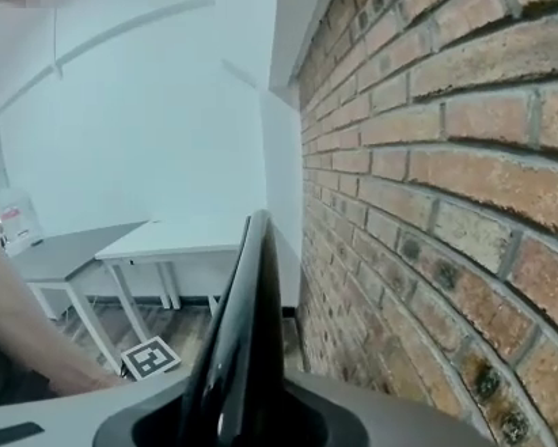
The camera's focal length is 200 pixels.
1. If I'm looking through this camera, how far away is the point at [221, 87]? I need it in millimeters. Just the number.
1052
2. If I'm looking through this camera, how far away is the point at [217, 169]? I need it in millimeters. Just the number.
1161
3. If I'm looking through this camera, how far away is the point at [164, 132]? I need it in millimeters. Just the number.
1085
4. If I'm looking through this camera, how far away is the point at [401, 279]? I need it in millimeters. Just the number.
307
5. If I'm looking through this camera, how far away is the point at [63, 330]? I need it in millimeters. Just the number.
1022
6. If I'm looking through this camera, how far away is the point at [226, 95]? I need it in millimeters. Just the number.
1065
